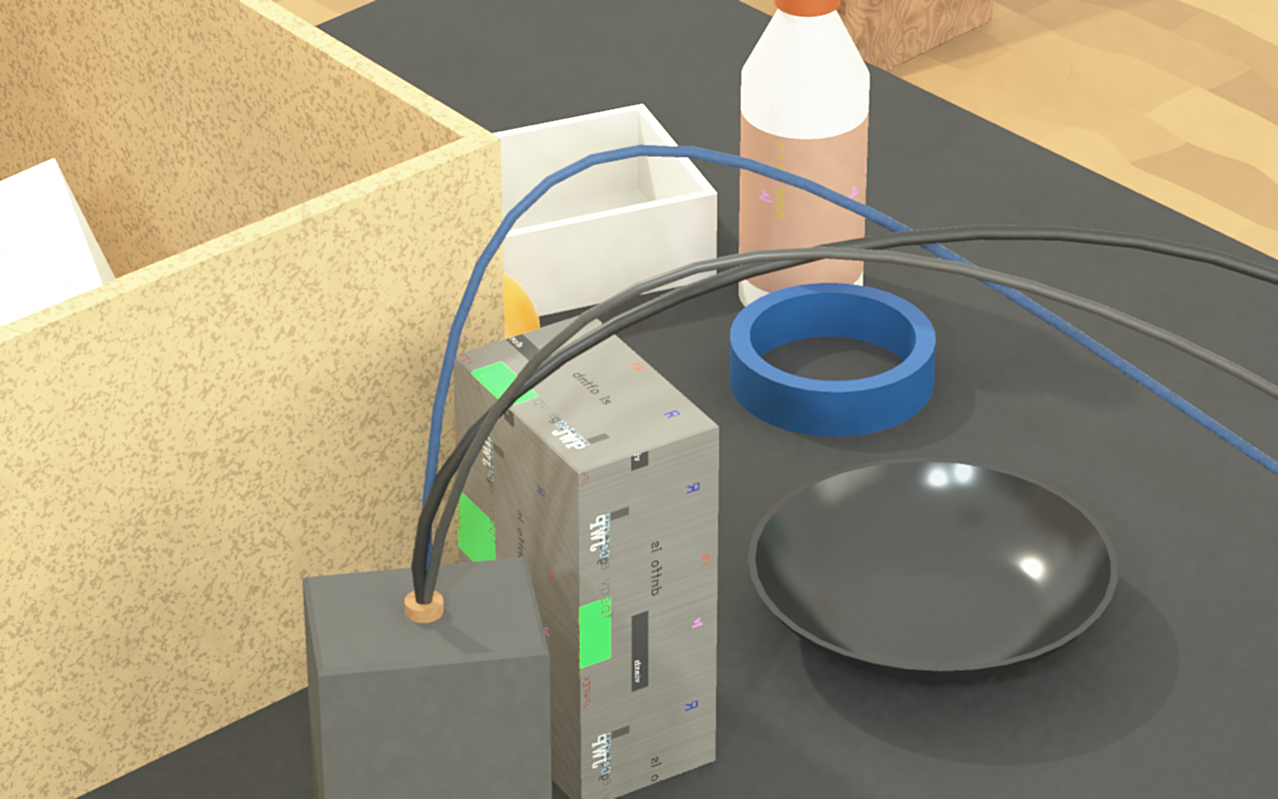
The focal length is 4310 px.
depth reading for the box at pixel 603,550 ... 5 ft
the roll of tape at pixel 826,398 camera range ... 6 ft
viewer distance to the tray at pixel 601,211 ... 7 ft
